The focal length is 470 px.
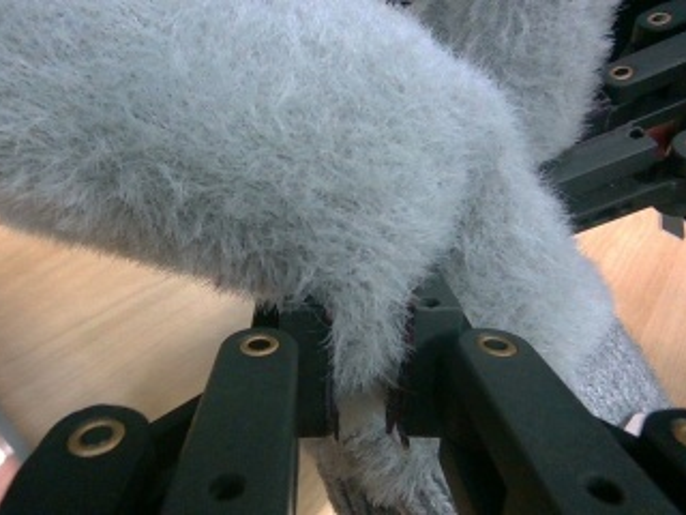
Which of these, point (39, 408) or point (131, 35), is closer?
point (131, 35)

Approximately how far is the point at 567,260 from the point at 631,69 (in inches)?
2.36

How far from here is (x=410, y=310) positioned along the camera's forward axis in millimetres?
84

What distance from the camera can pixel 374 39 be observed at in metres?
0.081

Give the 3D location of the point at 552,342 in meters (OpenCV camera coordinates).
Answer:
(0.046, 0.019, 0.106)

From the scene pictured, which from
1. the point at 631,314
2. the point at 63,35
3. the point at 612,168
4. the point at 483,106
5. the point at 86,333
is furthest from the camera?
the point at 631,314

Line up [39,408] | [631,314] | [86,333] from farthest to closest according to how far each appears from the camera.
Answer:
[631,314] > [86,333] > [39,408]

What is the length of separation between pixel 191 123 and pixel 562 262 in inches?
3.40

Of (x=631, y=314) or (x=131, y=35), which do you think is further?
(x=631, y=314)

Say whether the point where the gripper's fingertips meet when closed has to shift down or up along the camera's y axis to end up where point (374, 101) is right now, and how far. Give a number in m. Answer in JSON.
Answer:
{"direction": "up", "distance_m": 0.034}

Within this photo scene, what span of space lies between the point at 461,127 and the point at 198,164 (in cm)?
4.9

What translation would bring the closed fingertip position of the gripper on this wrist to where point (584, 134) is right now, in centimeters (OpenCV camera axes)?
(6.5, -4.1, 1.7)

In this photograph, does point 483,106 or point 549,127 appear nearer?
point 483,106

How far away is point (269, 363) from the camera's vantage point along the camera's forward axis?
6.7cm

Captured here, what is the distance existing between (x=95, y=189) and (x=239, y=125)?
26mm

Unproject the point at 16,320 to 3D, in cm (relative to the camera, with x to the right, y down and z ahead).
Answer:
(-17.6, 3.4, 23.6)

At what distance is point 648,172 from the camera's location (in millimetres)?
117

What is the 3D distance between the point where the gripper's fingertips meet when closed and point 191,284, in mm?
190

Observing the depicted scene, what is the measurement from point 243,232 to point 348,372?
31 mm

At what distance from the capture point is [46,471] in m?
0.049

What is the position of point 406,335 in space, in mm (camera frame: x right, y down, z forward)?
(11, 14, 84)

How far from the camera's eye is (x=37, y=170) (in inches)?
2.78

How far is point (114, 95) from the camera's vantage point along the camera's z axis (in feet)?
0.228

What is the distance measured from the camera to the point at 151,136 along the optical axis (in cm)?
7.0

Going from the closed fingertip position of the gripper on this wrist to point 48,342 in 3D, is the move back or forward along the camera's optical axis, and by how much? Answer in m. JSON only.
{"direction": "forward", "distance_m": 0.121}

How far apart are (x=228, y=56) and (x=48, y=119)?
3.0 centimetres

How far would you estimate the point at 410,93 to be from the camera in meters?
0.084
